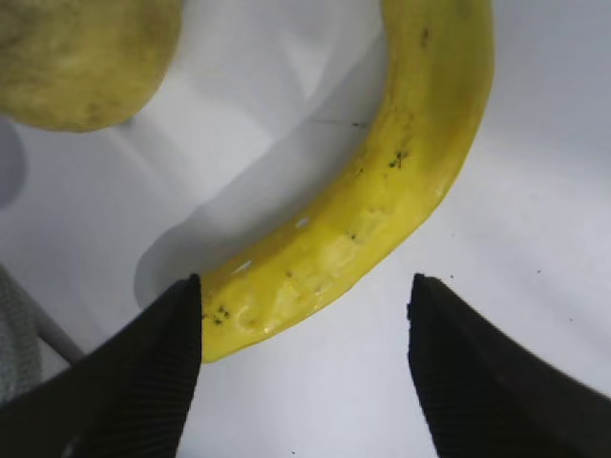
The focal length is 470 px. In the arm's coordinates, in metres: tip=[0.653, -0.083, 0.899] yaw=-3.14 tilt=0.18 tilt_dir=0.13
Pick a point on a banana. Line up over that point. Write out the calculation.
Banana: pixel (382, 191)
Spot straight below the gripper: (324, 227)
Gap right in the image ~ 0.019 m
Gap up in the image ~ 0.015 m
Image right, in the arm's axes = (cos(yaw), sin(yaw)) = (cos(-3.14), sin(-3.14)) = (-1.000, -0.002)
Image up, in the arm's axes = (-sin(yaw), cos(yaw)) = (0.002, -1.000)
Move = gap right * image right + gap up * image up = 0.019 * (-1.000, -0.002) + 0.015 * (0.002, -1.000) = (-0.019, -0.015) m
Target = tip + move = (0.653, -0.083) + (-0.019, -0.015) = (0.634, -0.098) m
Length of the move = sqrt((-0.019)**2 + (-0.015)**2) = 0.024 m
Lined up to begin with (within 0.02 m)? 0.024 >= 0.02, so no
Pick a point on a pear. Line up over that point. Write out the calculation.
Pear: pixel (87, 57)
Spot straight below the gripper: (324, 227)
Gap right in the image ~ -0.066 m
Gap up in the image ~ 0.057 m
Image right, in the arm's axes = (cos(yaw), sin(yaw)) = (cos(-3.14), sin(-3.14)) = (-1.000, -0.002)
Image up, in the arm's axes = (-sin(yaw), cos(yaw)) = (0.002, -1.000)
Move = gap right * image right + gap up * image up = -0.066 * (-1.000, -0.002) + 0.057 * (0.002, -1.000) = (0.066, -0.057) m
Target = tip + move = (0.653, -0.083) + (0.066, -0.057) = (0.719, -0.140) m
Length of the move = sqrt(0.066**2 + (-0.057)**2) = 0.087 m
Lined up to begin with (within 0.02 m)? 0.087 >= 0.02, so no
